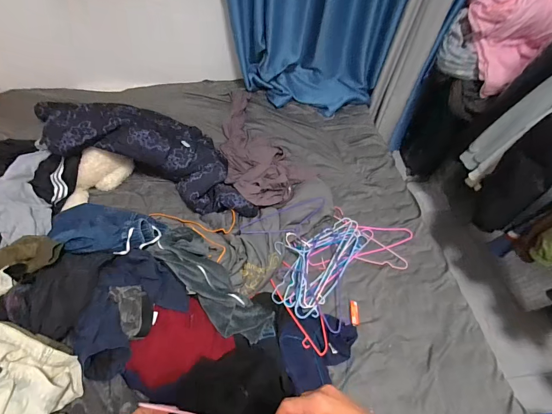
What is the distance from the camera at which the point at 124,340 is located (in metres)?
0.891

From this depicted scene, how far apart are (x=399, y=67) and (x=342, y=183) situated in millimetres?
790

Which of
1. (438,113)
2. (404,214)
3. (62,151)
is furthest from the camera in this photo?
(438,113)

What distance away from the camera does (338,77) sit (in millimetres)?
1823

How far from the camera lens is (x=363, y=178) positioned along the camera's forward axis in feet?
4.888

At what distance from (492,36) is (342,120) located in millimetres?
714

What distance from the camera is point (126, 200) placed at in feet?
4.129

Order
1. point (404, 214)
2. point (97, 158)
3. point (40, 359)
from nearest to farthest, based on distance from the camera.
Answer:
point (40, 359) → point (97, 158) → point (404, 214)

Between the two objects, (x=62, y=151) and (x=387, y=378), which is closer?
(x=387, y=378)

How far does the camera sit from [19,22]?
1.586 m

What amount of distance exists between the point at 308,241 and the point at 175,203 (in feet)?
1.886

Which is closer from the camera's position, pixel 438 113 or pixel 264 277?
pixel 264 277

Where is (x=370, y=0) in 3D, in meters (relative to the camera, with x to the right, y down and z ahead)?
(0.441, -0.992, 1.543)

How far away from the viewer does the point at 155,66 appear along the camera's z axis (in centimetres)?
217.6

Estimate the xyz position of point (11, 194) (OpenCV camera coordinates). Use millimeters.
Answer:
(-988, -48, 1065)

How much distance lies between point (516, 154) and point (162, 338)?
4.626ft

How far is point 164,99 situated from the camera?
166.7 cm

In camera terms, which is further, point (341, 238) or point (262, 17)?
point (262, 17)

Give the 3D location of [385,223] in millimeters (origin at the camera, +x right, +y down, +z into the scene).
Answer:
(445, 69, 1340)

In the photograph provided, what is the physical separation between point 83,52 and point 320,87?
153.3cm

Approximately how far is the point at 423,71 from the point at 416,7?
1.079 feet

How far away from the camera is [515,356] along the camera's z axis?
1.573 m

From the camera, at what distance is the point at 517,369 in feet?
5.112
